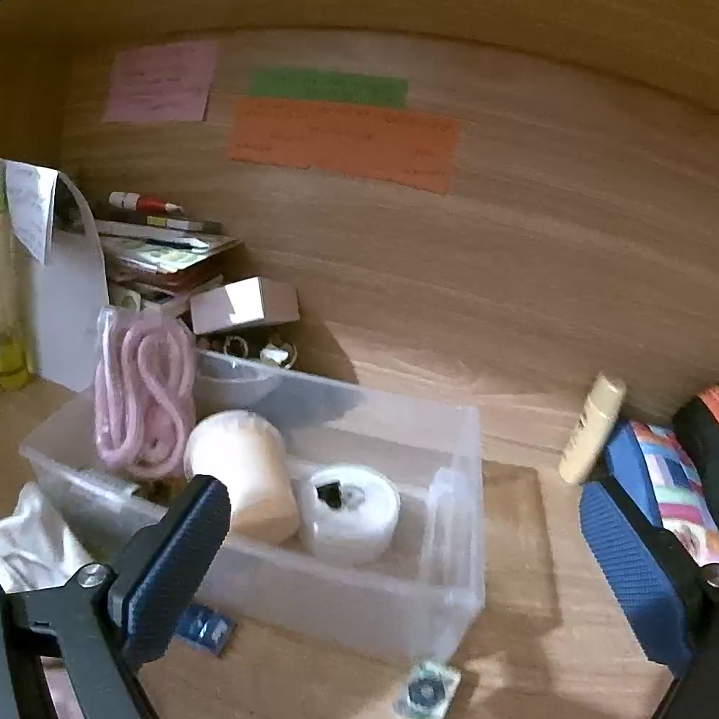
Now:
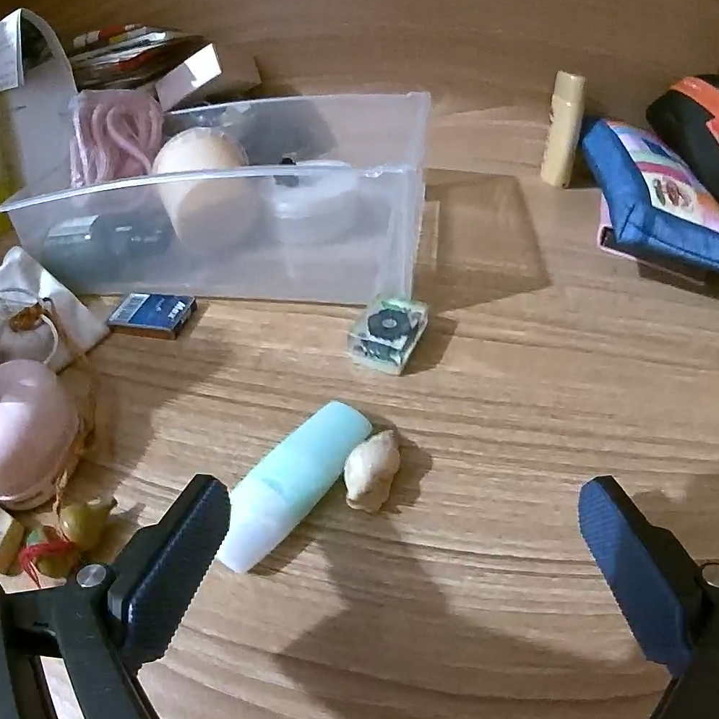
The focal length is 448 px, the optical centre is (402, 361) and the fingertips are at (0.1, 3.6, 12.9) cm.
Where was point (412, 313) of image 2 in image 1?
[446, 680]
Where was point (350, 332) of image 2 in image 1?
[388, 685]
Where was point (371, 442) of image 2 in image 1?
out of view
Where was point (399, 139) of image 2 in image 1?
[442, 454]
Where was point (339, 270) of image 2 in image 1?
[375, 609]
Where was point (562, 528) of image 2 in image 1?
out of view
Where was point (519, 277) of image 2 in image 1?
[535, 617]
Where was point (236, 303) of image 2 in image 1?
[277, 630]
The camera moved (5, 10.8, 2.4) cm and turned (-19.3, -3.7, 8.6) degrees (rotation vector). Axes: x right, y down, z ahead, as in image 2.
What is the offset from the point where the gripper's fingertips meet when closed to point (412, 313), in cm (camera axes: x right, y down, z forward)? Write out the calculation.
Match in image 1: (446, 680)
Lens distortion: too large to triangulate
Depth ≈ 20.1 cm
Right of the camera = (x - centre x) · depth / focal length = (412 - 402) · 20.1 / 448 = 0.4 cm
Down from the camera = (y - centre y) · depth / focal length = (313 - 361) · 20.1 / 448 = -2.2 cm
From the fingertips = (right, down, depth) - fingertips = (0.4, -2.2, 20.1) - (0.1, 3.6, 12.9) = (0.3, -5.8, 7.2) cm
Would the fingertips close on that exact spot? no
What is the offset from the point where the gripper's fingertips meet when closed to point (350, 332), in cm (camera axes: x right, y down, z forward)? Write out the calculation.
Match in image 1: (388, 685)
Lens distortion: too large to triangulate
Depth ≈ 19.4 cm
Right of the camera = (x - centre x) · depth / focal length = (350 - 402) · 19.4 / 448 = -2.3 cm
Down from the camera = (y - centre y) · depth / focal length = (332 - 361) · 19.4 / 448 = -1.3 cm
From the fingertips = (right, down, depth) - fingertips = (-2.3, -1.3, 19.4) - (0.1, 3.6, 12.9) = (-2.4, -4.9, 6.5) cm
Would the fingertips close on that exact spot? no
